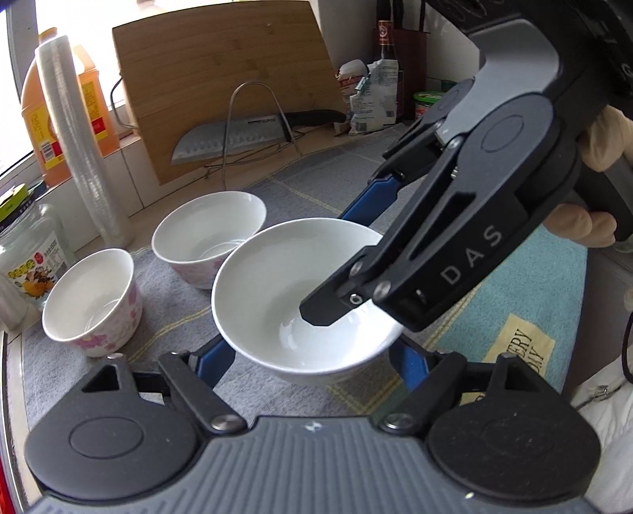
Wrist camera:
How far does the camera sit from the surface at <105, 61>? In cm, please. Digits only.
30.5

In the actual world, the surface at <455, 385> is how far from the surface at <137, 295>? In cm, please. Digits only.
24.1

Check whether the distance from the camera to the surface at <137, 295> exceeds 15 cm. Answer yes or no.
yes

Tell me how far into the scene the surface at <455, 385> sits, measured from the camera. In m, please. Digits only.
0.078

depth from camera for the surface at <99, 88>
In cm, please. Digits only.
27.5

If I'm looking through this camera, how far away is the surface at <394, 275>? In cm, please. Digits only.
7.8

